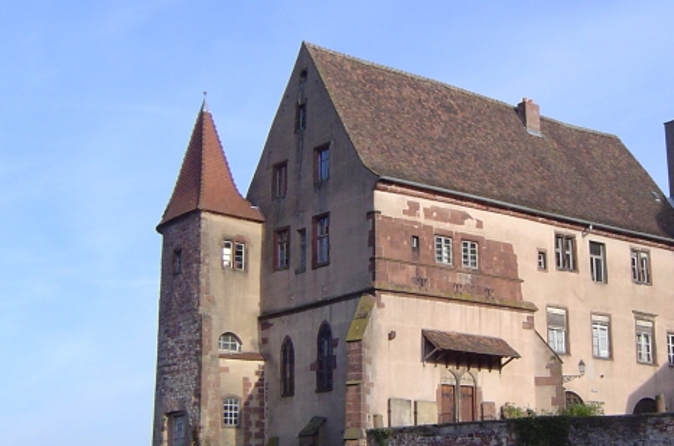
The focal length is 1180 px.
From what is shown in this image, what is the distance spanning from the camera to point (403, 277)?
35350 millimetres

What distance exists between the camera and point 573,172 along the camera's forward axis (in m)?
44.1

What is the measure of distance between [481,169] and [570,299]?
5.36 metres

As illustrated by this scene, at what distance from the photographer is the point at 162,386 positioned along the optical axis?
38.5 meters

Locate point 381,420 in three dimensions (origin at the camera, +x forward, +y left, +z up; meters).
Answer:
(33.31, -1.27, -5.61)

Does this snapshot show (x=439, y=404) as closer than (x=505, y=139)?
Yes

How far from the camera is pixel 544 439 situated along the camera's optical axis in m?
28.9

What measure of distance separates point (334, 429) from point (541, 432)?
7854 millimetres

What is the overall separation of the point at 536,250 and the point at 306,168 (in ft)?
26.7

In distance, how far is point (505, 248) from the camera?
38349mm

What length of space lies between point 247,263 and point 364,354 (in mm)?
7570

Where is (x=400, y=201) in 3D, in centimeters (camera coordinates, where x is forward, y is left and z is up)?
(3626, -195, 66)

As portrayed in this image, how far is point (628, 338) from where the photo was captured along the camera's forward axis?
4111 cm

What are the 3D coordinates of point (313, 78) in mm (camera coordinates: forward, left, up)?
(39685, 765, 4811)

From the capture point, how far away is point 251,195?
41523 millimetres

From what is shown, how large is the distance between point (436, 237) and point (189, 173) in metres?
9.25

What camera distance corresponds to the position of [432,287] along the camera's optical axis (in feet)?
118

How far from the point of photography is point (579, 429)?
28.5 meters

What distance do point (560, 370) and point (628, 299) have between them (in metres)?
5.87

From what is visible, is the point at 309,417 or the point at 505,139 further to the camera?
the point at 505,139
